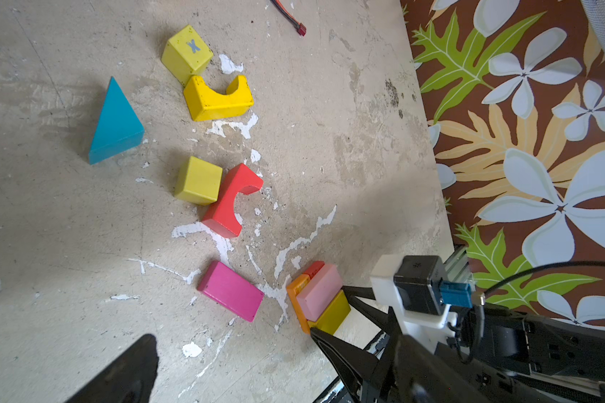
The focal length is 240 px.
Swiping the tower toward the gripper: right or left, from the camera's view? Answer: left
Would pushing the tower to the left, as seen from the camera, move it toward the plain yellow cube at (199,180)? Answer: yes
Which half of the picture would contain the plain yellow cube at (199,180), left or right, after a flip that keeps the top and bottom edges where they are? Answer: right
Taking rightward in the camera view as positive, is the sideways position of the magenta brick at (230,290) minus that of the gripper positive or negative? Answer: negative
